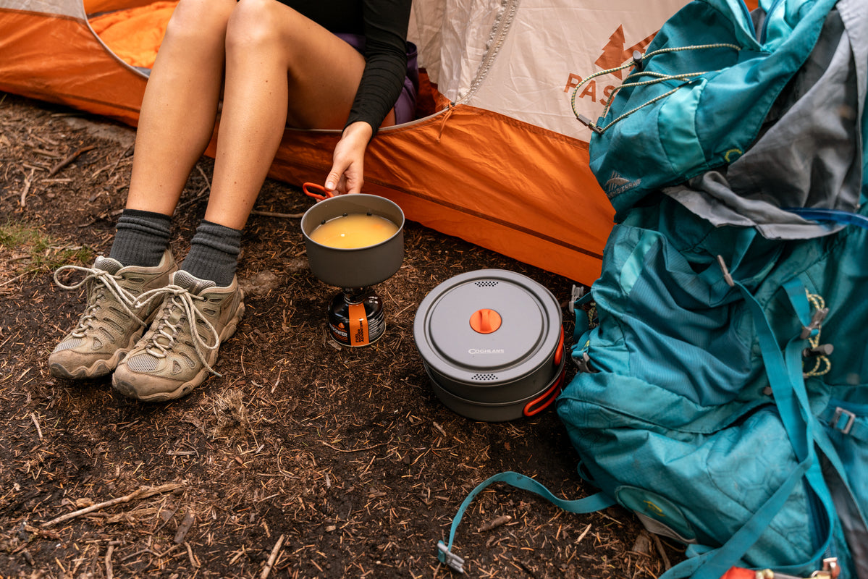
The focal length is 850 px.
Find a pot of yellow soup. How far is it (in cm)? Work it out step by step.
Location: (352, 238)
Endpoints: (305, 213), (401, 262)
Size in the image = √((401 - 305)² + (262 - 213)²) = 108 px
True size ≈ 15.2 cm
Distance from the camera = focal length · true size / size in the image = 850 · 15.2 / 108 = 119.6 cm
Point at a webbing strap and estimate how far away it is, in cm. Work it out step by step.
Location: (525, 486)
Endpoints: (439, 542), (607, 495)
Size in the image = √((607 - 439)² + (542 - 495)²) = 174 px
True size ≈ 22.5 cm
Distance from the camera = focal length · true size / size in the image = 850 · 22.5 / 174 = 109.9 cm
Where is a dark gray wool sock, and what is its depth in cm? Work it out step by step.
Location: (213, 252)
Endpoints: (208, 279), (221, 225)
Size in the image = √((221 - 208)² + (279 - 225)²) = 56 px
True size ≈ 8.1 cm
Distance from the camera = focal length · true size / size in the image = 850 · 8.1 / 56 = 122.9 cm
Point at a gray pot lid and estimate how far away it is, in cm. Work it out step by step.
Location: (488, 326)
Endpoints: (413, 331), (561, 321)
Size in the image = √((561 - 413)² + (331 - 321)²) = 148 px
True size ≈ 20.2 cm
Distance from the camera = focal length · true size / size in the image = 850 · 20.2 / 148 = 116.0 cm
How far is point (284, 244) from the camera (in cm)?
150.6
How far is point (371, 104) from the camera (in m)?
1.33
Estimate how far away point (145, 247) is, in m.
1.27
